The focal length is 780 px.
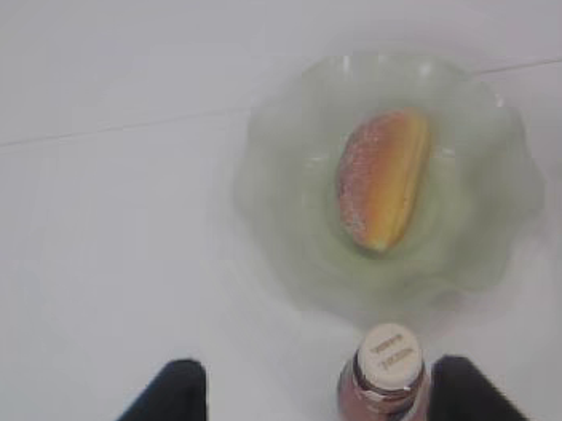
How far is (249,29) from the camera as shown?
0.695 m

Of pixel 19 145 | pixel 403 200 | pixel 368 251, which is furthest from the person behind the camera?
pixel 19 145

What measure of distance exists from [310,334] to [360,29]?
0.279 m

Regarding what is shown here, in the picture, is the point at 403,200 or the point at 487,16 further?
the point at 487,16

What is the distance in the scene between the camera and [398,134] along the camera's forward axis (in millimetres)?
567

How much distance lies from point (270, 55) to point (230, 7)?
0.065 m

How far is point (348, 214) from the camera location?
21.92 inches

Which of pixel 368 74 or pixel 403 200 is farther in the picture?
pixel 368 74

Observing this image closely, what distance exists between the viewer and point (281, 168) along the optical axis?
0.597 meters

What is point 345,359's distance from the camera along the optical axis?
55.6cm

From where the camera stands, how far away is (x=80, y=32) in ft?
2.324

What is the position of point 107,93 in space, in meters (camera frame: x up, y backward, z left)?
(0.100, -0.676, 0.148)

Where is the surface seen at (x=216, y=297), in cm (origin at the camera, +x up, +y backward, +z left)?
(-6.5, -58.5, 4.8)

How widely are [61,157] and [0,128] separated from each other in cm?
6.3

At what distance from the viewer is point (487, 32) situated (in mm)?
673

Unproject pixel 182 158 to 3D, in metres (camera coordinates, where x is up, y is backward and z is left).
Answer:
(0.042, -0.641, 0.080)

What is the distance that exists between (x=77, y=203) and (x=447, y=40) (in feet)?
1.111

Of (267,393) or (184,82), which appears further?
(184,82)

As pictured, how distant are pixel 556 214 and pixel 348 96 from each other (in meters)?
0.182

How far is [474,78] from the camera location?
594 mm

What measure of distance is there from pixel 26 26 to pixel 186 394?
0.677 m

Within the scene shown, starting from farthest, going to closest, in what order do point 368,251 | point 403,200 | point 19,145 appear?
point 19,145 → point 368,251 → point 403,200

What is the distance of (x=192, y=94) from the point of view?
2.195ft
